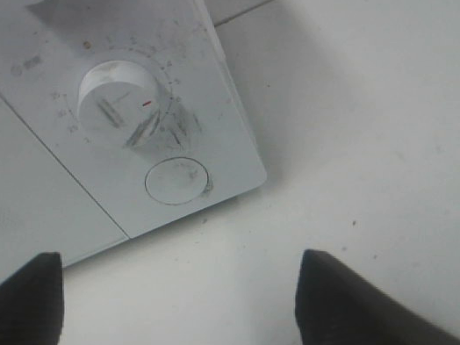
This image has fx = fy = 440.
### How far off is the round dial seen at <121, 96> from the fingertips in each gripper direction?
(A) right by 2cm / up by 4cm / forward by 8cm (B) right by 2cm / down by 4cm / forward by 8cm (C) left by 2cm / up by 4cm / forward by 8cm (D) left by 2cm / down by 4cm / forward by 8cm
C

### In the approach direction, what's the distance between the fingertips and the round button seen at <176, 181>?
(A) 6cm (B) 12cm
B

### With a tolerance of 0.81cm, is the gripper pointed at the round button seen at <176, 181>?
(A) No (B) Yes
A

